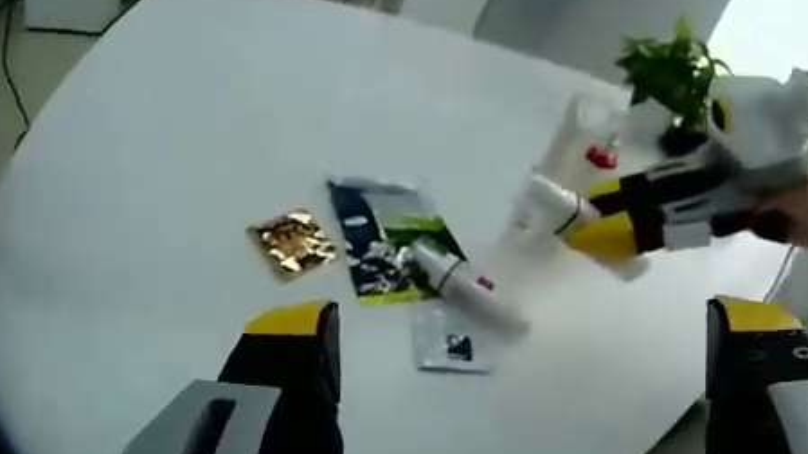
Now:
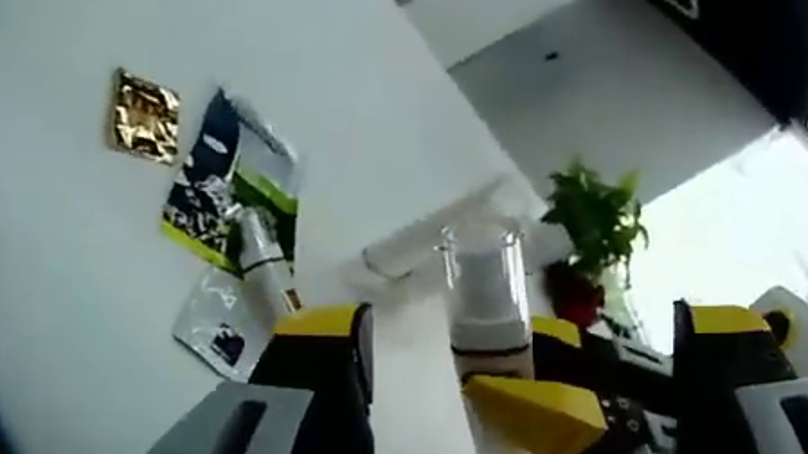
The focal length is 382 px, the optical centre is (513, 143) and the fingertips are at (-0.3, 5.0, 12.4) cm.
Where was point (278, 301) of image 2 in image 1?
[475, 294]
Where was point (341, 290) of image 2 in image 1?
[512, 257]
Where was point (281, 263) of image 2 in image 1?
[461, 265]
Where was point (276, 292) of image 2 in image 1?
[470, 288]
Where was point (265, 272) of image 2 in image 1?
[454, 279]
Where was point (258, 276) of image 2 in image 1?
[450, 286]
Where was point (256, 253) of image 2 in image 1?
[438, 271]
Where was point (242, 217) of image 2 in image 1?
[411, 254]
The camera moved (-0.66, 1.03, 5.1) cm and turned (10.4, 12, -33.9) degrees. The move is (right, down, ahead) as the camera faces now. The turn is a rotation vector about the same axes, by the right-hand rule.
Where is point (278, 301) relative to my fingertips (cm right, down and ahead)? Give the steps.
Same point in image 1: (475, 294)
Lens distortion: too large to triangulate
Estimated depth ≈ 19.5 cm
Right of the camera ≈ -15.1 cm
Down from the camera ≈ 10.1 cm
From the fingertips = (right, down, depth) − fingertips = (-15.1, 10.1, 19.5) − (-0.3, 5.0, 12.4) = (-14.8, 5.1, 7.1) cm
Between the fingers? no
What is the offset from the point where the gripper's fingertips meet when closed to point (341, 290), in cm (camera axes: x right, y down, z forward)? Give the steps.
Same point in image 1: (512, 257)
Lens distortion: too large to triangulate
Estimated depth ≈ 29.7 cm
Right of the camera ≈ -15.4 cm
Down from the camera ≈ 13.1 cm
From the fingertips = (right, down, depth) − fingertips = (-15.4, 13.1, 29.7) − (-0.3, 5.0, 12.4) = (-15.1, 8.1, 17.3) cm
Between the fingers? no
